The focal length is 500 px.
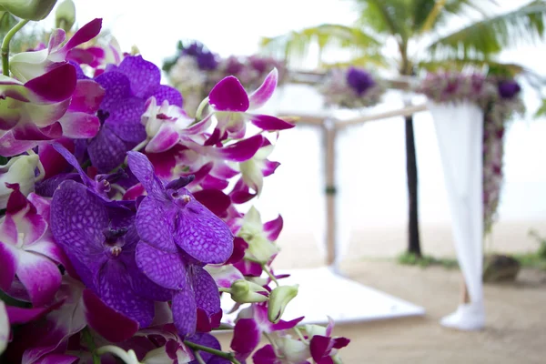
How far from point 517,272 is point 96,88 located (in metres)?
6.62

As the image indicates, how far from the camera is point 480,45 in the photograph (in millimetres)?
7023

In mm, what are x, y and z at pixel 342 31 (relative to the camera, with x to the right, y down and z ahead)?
(1005, -2174, 7242)

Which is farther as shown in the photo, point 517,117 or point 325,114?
point 325,114

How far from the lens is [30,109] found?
229mm

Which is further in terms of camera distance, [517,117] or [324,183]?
[324,183]

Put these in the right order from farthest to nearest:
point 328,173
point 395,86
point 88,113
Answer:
point 328,173 > point 395,86 > point 88,113

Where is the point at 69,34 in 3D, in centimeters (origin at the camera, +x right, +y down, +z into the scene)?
(-20, -14, 49)

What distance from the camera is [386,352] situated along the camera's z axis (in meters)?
3.48

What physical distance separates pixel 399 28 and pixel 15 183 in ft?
25.1

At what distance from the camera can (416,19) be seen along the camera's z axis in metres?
7.36

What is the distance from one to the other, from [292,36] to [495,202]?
148 inches

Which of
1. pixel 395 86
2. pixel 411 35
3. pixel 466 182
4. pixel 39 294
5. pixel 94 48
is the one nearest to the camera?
pixel 39 294

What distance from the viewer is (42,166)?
26 cm

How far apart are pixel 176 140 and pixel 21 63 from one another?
0.09m

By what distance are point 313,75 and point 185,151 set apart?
4.46 metres

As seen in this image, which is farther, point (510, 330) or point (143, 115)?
point (510, 330)

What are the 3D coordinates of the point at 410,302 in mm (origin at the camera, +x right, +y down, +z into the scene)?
(1364, 1193, 4965)

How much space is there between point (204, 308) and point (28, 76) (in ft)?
0.46

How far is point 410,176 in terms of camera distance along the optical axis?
25.7 ft

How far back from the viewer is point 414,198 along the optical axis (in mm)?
7773

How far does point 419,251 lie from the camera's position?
308 inches

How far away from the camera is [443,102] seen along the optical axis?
377 cm
